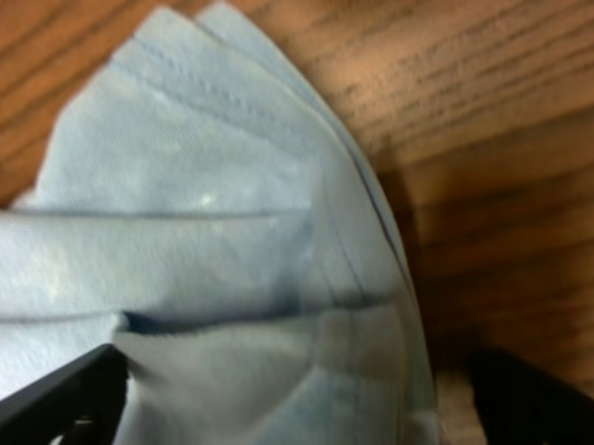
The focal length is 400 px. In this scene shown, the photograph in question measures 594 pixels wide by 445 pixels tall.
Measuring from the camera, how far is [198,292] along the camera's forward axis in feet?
0.35

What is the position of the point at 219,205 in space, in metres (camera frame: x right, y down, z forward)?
(-0.020, -0.004, 0.104)

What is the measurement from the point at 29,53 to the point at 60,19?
1.5 cm

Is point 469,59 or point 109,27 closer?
point 469,59

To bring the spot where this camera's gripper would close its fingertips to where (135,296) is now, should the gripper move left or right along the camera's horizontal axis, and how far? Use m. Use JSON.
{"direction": "left", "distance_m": 0.045}

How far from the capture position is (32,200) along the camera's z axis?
114 millimetres

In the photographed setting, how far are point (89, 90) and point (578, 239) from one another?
0.12 metres

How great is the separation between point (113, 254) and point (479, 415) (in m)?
0.10

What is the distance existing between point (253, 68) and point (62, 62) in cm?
5.9

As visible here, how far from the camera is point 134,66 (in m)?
0.10

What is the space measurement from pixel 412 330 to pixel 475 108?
5.4cm

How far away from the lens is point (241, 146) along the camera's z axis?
9.8 cm

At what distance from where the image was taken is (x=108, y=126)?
0.343 feet

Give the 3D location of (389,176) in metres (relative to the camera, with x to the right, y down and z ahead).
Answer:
(0.022, -0.011, 0.096)

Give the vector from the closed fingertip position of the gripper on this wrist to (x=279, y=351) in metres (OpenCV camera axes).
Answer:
(-0.005, -0.002, 0.005)

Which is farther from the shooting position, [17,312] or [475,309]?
[17,312]

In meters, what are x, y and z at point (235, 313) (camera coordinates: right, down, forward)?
(-0.016, 0.024, 0.106)

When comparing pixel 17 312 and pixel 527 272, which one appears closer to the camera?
pixel 527 272

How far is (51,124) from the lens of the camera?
11.7 centimetres

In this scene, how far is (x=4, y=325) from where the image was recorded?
12.3 centimetres

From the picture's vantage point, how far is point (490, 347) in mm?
94

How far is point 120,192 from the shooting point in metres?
0.11

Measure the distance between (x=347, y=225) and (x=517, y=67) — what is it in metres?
0.05

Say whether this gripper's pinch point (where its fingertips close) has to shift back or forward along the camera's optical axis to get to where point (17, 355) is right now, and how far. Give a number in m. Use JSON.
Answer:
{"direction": "forward", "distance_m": 0.026}

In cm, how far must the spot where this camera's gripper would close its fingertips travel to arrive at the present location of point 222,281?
2.9
